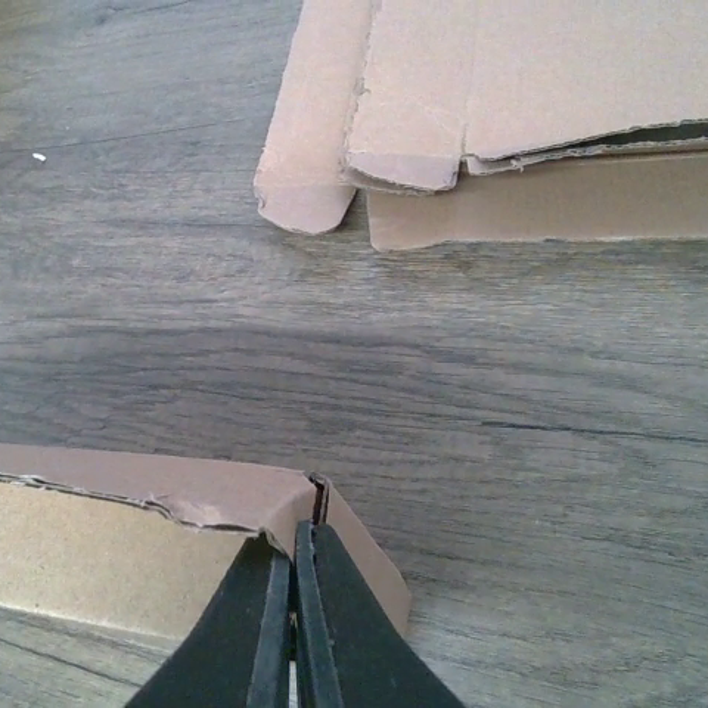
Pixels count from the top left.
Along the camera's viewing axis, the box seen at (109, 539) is 11 centimeters out.
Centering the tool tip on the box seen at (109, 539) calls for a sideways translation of 3 centimeters to the left.
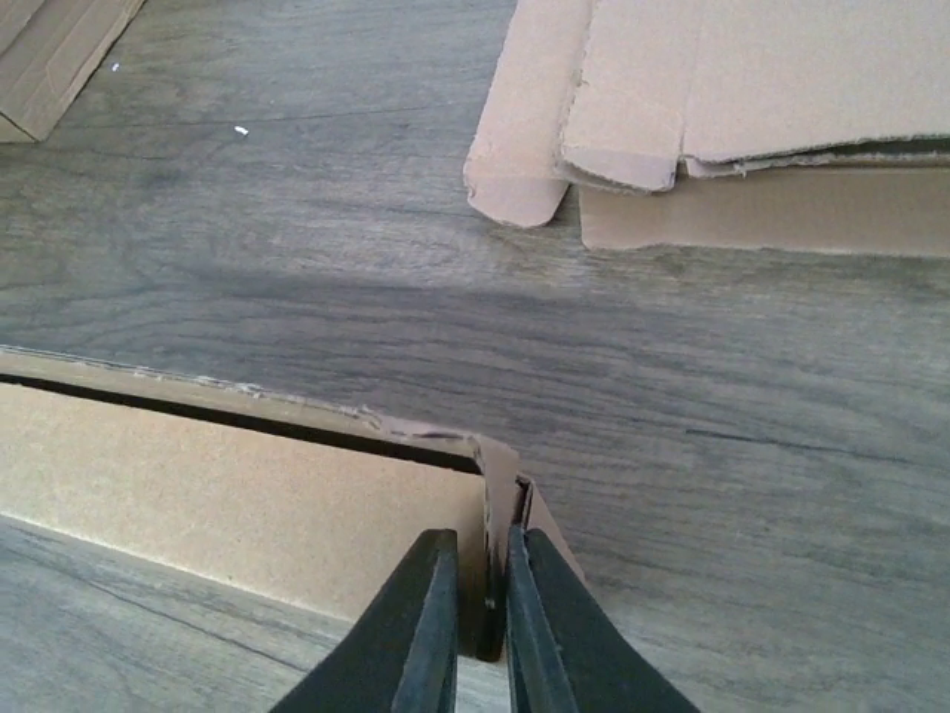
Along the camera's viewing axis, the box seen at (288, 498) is 11 centimeters out.
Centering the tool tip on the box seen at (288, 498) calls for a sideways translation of 4 centimeters to the left.
